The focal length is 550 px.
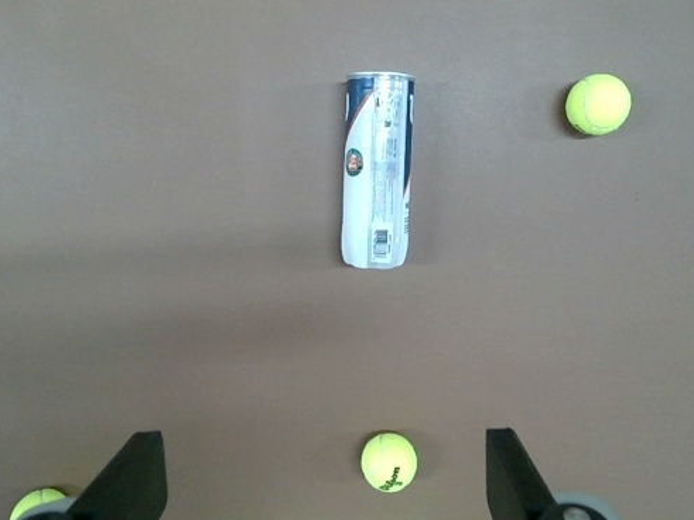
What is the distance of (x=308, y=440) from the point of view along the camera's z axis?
0.72 m

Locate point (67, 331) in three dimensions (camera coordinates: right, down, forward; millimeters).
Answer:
(-351, 89, 696)

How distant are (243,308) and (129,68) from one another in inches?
12.35

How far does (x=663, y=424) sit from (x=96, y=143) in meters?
0.79

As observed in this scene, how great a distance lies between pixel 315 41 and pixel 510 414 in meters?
0.52

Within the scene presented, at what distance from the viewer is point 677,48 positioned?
0.61m

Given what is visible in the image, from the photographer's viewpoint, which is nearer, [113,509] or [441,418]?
[113,509]

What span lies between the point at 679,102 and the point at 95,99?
685 mm

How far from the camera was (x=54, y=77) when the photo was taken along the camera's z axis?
25.03 inches

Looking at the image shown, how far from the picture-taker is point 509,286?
66.9 cm

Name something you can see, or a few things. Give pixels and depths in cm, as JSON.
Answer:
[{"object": "can", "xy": [378, 170], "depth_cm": 58.1}]

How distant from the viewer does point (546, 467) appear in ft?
2.34

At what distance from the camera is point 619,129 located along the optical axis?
0.63 metres

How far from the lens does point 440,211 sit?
0.66 metres

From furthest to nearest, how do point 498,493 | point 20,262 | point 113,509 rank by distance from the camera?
point 20,262 → point 498,493 → point 113,509

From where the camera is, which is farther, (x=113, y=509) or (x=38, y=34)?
(x=38, y=34)

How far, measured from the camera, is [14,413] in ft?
2.36

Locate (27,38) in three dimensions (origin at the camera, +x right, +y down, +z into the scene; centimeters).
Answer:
(-36.9, -25.6, 62.8)
